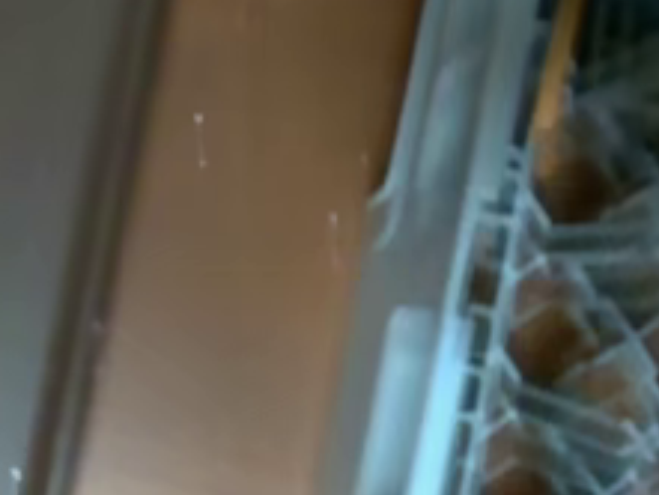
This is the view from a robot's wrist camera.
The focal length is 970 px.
How far do you reckon pixel <341, 141> is from pixel <323, 171> in cm? Tell me briefly.
Just about 1.2 centimetres.
please estimate depth for pixel <389, 263>
Report lengths in cm. Answer in a sentence.
The depth is 30.8 centimetres.
Taking depth into account, what's the distance between pixel <389, 263> and pixel <538, 457> in cm? Tell me briefly.
Looks like 9.0 centimetres.
Is pixel <266, 254> out past 80 centimetres from the camera? (Y/N)
N
What's the distance from my viewpoint to pixel <538, 457> in cm? Answer in a sentence.
Pixel <538, 457> sits about 33.8 centimetres away.
Tell me the distance from the viewpoint to pixel <323, 171>. Report lengths in cm. Tell me briefly.
Somewhere near 34.0 centimetres.
